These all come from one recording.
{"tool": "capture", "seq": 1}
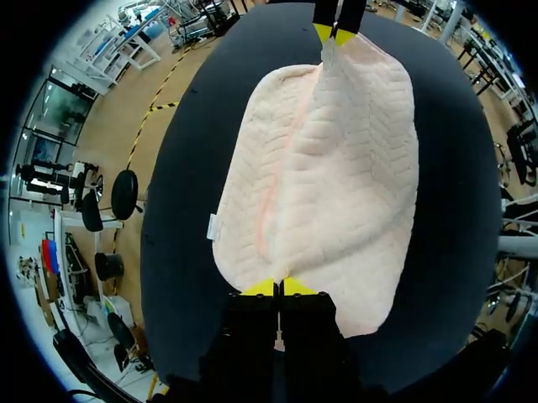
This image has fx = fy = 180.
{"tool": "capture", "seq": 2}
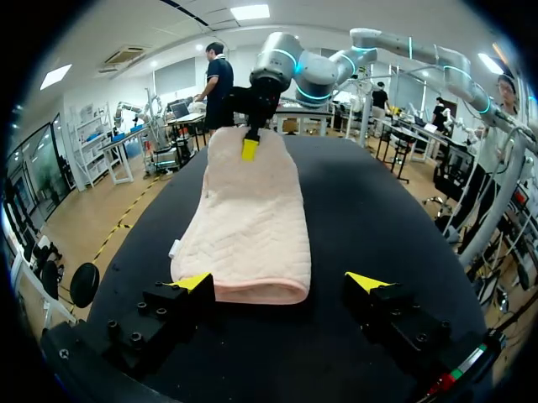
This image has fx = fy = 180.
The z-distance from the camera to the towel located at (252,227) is 24.2 cm.
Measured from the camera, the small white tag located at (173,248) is 23.6 cm away.
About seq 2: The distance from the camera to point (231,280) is 17.6 cm.
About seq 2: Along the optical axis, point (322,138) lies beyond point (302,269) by 56.7 cm.
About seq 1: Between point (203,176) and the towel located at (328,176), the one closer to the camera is the towel located at (328,176).
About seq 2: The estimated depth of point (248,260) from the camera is 19.8 cm.
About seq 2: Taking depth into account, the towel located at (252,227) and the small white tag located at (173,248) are 13.0 cm apart.
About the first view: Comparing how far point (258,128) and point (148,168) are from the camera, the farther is point (148,168).
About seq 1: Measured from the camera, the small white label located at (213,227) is 19.4 cm away.
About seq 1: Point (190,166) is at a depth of 22.3 cm.
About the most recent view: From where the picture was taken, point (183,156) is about 207.4 cm away.
